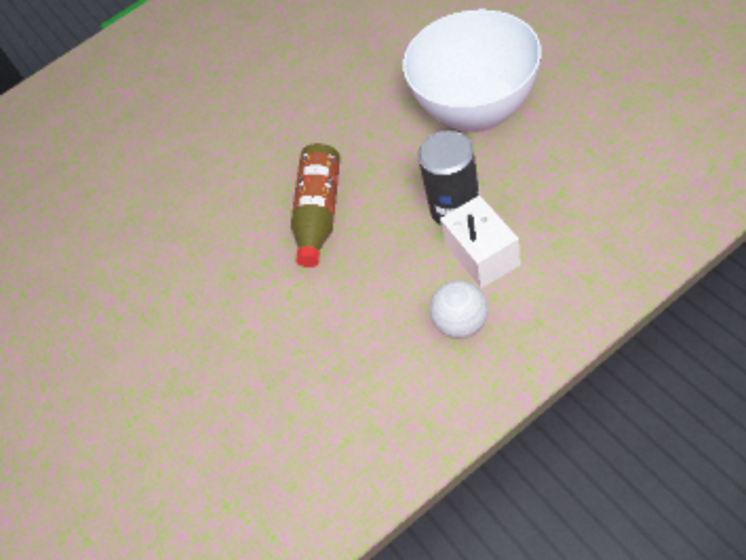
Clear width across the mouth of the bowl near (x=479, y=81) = 6.9 inches
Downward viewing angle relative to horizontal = 57°
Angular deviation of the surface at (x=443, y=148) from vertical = 90°
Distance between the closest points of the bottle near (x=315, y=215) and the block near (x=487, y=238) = 5.7 inches
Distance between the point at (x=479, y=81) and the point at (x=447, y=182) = 10.7 inches
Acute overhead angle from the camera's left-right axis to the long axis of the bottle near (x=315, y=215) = 86°
